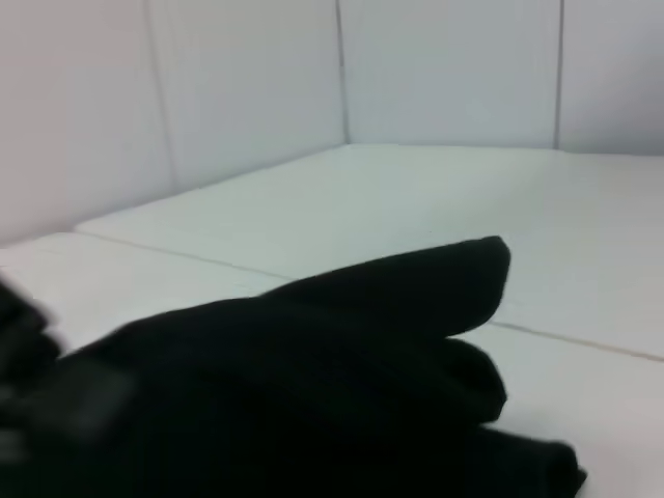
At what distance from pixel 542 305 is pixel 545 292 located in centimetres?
2.5

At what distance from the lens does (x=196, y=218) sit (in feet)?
2.597

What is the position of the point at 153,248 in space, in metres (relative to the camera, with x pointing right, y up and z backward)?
(-0.201, 0.002, -0.685)

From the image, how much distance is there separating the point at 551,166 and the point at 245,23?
514 mm

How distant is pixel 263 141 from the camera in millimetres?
1065

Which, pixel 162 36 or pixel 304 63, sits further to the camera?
pixel 304 63

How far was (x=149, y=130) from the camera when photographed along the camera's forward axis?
0.896 metres

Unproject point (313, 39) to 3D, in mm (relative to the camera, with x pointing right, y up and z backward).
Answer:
(-42, 370, -1107)

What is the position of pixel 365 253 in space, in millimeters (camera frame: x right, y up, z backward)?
(27, -3, -604)

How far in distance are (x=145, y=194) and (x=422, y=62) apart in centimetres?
50.8

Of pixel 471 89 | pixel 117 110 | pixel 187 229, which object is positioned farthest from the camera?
pixel 471 89

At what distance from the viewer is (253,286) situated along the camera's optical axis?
54.5 cm

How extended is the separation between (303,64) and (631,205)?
62.9 centimetres

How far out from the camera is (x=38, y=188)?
0.785 meters

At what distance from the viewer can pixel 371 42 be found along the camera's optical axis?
1115mm

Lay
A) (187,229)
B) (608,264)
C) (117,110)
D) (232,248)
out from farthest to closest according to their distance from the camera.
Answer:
(117,110)
(187,229)
(232,248)
(608,264)

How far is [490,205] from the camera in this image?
72.7 centimetres

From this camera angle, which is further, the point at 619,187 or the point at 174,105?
the point at 174,105

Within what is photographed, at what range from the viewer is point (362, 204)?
0.785m

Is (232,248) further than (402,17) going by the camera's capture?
No

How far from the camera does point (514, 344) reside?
15.92 inches

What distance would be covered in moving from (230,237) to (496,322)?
0.355m

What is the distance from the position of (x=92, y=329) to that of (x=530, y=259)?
1.201 feet
